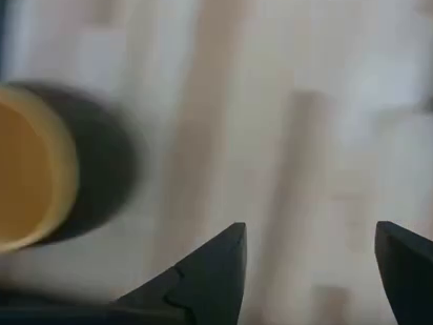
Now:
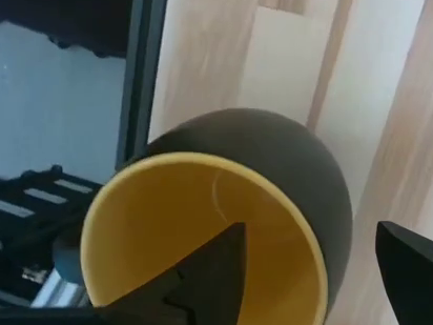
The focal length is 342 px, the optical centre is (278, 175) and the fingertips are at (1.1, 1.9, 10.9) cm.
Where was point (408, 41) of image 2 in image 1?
[184, 42]
